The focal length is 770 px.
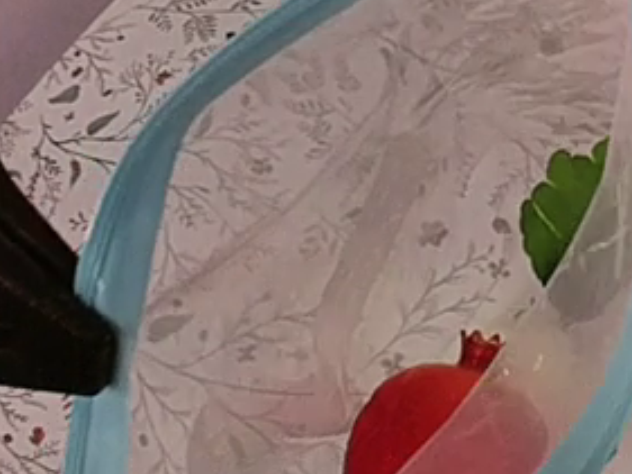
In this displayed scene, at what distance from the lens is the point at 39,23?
0.665 m

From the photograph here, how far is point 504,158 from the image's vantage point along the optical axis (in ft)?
1.423

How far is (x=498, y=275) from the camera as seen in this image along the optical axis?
1.312ft

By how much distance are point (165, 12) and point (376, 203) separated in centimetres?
29.0

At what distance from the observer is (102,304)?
12.6cm

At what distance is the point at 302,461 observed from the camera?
0.382 meters

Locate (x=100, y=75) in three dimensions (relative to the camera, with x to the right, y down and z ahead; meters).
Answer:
(-0.179, -0.130, 0.606)

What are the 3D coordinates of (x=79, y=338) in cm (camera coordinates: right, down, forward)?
(-3.9, 1.7, 12.3)

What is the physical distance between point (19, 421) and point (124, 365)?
0.381m

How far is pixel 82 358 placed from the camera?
0.125 metres

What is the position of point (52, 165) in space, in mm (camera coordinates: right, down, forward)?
(-205, -53, 572)

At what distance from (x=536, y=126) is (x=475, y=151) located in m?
0.039

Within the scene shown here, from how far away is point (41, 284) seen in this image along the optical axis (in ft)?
0.399

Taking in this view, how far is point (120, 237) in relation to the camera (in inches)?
5.02

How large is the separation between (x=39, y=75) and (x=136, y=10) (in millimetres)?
127

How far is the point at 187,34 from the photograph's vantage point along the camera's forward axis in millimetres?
591
